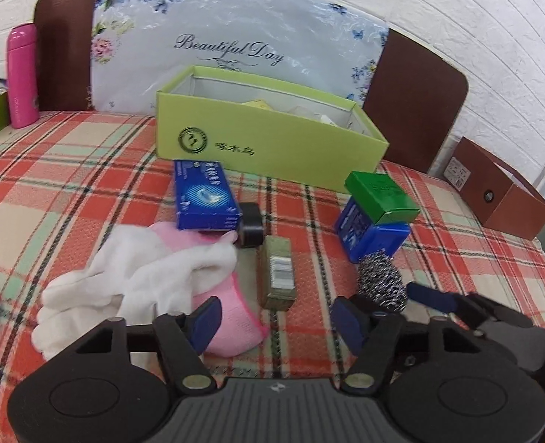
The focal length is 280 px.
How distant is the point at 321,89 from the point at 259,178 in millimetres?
212

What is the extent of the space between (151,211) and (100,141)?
0.574 feet

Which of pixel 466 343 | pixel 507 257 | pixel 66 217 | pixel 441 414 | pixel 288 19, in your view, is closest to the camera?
pixel 441 414

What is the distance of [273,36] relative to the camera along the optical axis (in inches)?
14.17

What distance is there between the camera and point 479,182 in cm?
43.5

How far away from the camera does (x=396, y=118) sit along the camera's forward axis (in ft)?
1.500

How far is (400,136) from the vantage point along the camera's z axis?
481 mm

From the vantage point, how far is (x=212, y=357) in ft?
0.561

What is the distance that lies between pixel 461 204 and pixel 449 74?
26.1 cm

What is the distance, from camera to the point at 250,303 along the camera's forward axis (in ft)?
0.698

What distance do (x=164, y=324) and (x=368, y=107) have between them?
18.85 inches

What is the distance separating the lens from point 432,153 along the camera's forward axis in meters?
0.504

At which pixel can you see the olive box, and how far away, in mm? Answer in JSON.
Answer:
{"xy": [277, 272], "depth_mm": 213}

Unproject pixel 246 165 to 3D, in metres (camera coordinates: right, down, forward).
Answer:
(-0.032, -0.069, 0.335)

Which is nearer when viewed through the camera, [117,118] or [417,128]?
[117,118]

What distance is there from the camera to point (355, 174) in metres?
0.263

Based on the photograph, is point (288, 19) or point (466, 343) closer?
point (466, 343)

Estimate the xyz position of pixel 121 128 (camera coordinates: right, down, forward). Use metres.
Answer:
(-0.230, -0.144, 0.361)
